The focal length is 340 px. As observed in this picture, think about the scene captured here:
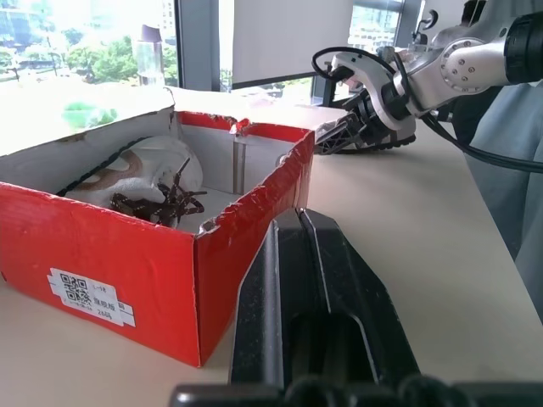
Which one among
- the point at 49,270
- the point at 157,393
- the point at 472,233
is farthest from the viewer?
the point at 472,233

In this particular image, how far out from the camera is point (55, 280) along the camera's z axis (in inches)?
7.29

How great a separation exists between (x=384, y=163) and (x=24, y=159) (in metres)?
0.399

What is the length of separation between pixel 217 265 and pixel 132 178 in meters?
0.113

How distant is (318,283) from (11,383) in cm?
17.9

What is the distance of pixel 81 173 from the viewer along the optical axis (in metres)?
0.244

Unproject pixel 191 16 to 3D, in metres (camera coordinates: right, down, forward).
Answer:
(-0.243, -0.565, 0.998)

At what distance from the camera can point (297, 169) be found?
0.252 metres

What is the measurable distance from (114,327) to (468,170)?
46.7 cm

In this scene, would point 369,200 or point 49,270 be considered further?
point 369,200

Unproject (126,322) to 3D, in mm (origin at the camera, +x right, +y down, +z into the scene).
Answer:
(-78, 64, 178)

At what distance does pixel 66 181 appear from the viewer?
0.232 meters

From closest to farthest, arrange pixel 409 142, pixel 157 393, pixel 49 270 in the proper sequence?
pixel 157 393 < pixel 49 270 < pixel 409 142

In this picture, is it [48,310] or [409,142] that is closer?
[48,310]

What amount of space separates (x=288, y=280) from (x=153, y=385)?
0.451ft

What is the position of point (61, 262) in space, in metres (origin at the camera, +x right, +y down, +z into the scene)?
(-0.112, 0.031, 0.176)

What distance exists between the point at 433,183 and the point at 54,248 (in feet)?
1.283

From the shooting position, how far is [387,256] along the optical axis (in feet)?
0.891

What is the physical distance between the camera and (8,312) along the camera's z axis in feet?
0.638

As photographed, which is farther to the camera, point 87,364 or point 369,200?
point 369,200

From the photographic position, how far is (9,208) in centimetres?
17.2

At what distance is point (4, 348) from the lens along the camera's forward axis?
0.571ft

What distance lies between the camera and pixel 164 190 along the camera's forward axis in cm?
24.2
